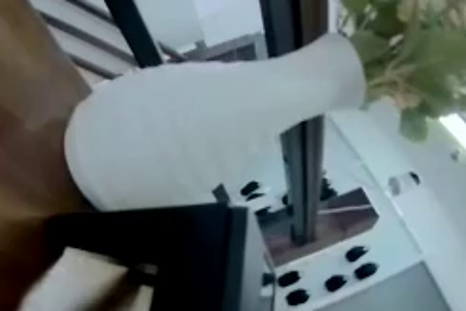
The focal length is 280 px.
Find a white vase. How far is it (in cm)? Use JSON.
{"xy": [158, 137], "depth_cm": 17.4}
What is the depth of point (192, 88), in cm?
17.8
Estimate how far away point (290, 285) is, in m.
3.17
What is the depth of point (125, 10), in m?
0.31
